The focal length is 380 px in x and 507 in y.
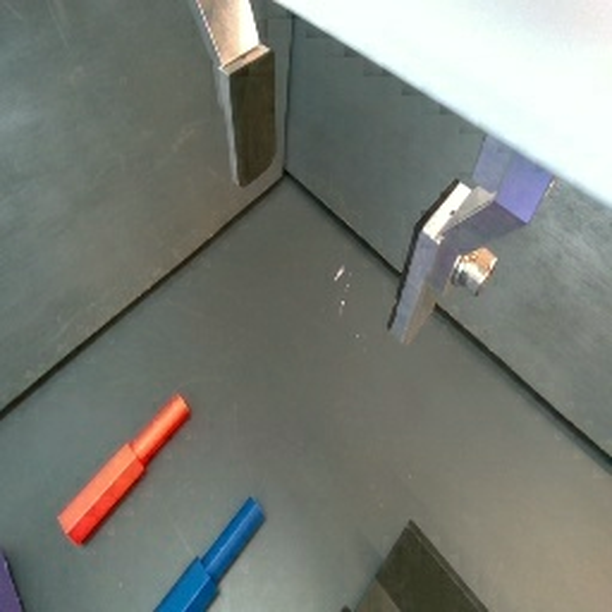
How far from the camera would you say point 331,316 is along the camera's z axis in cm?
35.1

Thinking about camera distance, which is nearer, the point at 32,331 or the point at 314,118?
the point at 32,331

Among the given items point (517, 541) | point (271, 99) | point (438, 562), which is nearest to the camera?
point (271, 99)

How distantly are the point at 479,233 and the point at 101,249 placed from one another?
1.069ft

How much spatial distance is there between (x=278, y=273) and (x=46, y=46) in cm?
24.1

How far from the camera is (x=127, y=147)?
341 millimetres

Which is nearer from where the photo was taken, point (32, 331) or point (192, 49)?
point (32, 331)

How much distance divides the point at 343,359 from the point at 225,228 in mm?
169

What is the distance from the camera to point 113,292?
0.342 m

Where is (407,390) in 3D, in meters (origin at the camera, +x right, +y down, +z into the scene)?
(0.092, 0.052, 0.317)

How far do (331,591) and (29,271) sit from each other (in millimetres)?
301

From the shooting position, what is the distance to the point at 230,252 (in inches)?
15.25

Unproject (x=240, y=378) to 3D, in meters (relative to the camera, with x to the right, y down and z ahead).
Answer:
(-0.050, 0.045, 0.323)

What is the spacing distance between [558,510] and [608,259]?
14.7 centimetres

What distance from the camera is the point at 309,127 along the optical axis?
42.0 cm

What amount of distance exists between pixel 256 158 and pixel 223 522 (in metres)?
0.199

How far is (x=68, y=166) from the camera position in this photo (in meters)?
0.318

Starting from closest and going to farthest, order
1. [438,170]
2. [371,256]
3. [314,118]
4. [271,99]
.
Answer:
[271,99] → [438,170] → [371,256] → [314,118]

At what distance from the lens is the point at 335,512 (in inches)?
10.75

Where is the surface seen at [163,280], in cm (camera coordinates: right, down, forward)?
(-13.4, -2.1, 37.1)

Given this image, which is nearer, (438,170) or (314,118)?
(438,170)

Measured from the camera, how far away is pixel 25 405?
0.312 m

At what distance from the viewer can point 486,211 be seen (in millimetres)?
97
